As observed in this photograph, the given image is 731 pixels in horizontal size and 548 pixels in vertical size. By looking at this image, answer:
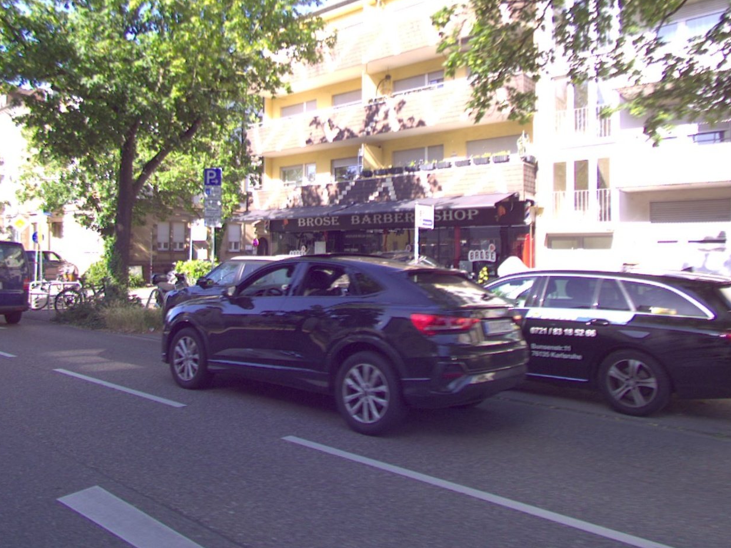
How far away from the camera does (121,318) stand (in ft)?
41.5

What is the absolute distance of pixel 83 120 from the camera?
12.4 meters

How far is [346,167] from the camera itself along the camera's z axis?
2588 cm

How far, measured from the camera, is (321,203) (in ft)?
76.7

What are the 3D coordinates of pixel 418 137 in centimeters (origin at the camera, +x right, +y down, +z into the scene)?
(201, -508, 2220)

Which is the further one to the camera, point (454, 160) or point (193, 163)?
point (193, 163)

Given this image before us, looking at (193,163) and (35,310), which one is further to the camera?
(193,163)

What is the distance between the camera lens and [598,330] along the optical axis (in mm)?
6298

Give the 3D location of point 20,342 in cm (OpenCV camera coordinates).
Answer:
(-613, 118, 1025)

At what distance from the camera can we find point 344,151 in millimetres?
24499

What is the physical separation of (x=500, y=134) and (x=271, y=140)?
10.1 meters

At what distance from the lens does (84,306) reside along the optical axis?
1401 centimetres

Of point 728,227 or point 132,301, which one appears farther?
point 728,227

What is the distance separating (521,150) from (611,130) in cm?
458

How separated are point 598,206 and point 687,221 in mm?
2469

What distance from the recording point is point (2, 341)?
32.8 ft

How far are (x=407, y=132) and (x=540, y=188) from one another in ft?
18.7

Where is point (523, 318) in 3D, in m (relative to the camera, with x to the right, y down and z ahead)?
(1.25, 0.34, 4.72)

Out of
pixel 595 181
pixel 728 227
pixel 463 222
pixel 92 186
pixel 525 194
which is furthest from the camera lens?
pixel 92 186

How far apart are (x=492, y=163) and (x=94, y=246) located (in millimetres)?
27613

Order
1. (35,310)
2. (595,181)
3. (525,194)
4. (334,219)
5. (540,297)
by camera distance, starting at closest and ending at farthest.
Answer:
(540,297), (35,310), (525,194), (595,181), (334,219)

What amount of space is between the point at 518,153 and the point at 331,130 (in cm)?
745

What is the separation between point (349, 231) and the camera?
82.6 feet
